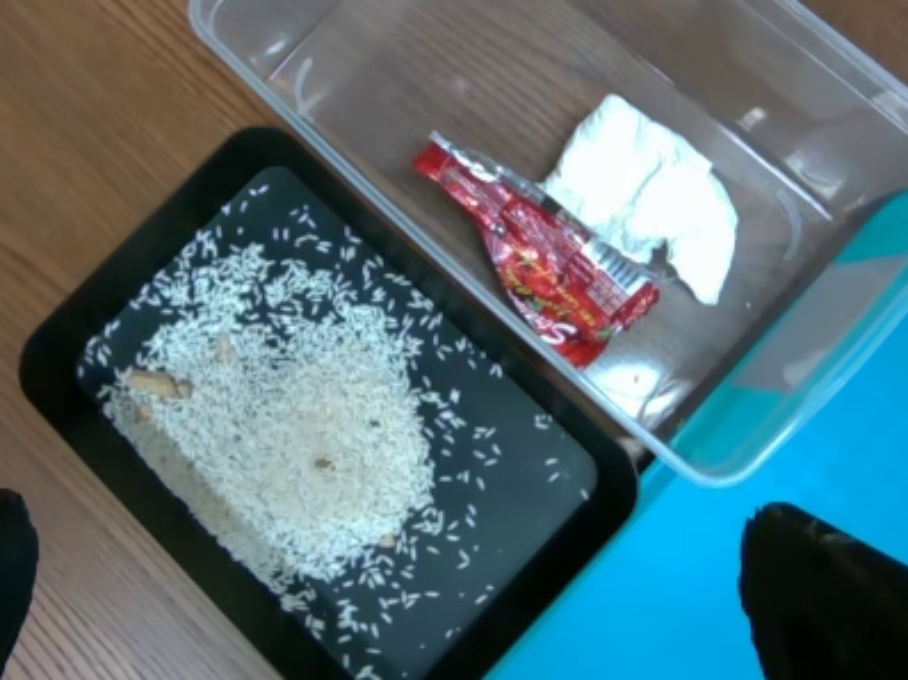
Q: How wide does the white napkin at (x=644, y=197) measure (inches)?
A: 2.5 in
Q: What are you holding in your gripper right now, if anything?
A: Nothing, the gripper is empty.
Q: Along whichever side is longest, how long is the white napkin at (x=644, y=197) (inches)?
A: 4.0 in
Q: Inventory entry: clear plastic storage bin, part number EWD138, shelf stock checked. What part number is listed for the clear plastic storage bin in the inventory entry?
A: The listed part number is EWD138.
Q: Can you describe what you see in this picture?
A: A black tray of white rice-like grains with a few brown bits sits beside a clear plastic container holding a crumpled red wrapper and a crumpled white tissue, on a wood-grain surface with a bright blue area.
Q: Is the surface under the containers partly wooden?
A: Yes, partly wooden.
